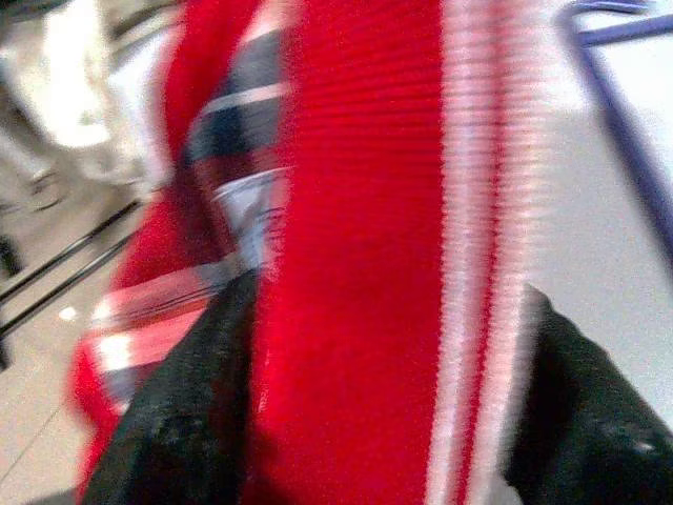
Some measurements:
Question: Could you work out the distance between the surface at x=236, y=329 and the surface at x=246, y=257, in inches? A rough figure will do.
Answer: About 1 in.

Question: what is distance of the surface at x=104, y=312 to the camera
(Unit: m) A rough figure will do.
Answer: Roughly 0.11 m.

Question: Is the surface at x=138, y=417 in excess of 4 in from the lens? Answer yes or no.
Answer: No

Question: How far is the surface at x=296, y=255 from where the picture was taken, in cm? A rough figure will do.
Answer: The camera is 6 cm from the surface at x=296, y=255.

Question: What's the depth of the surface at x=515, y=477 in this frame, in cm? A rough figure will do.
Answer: About 7 cm.

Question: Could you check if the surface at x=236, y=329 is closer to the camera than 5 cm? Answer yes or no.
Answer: No

